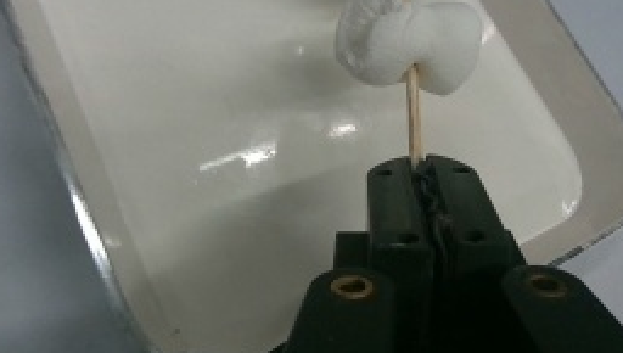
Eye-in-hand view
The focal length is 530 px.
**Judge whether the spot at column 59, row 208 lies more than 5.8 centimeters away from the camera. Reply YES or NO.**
YES

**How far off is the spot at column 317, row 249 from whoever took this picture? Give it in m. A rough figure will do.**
0.12 meters

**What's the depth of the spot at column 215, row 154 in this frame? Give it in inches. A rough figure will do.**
5 inches

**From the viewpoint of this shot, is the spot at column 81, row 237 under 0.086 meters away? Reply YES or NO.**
NO

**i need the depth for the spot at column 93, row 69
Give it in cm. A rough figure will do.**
13 centimeters

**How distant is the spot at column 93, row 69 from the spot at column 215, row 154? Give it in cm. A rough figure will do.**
3 centimeters

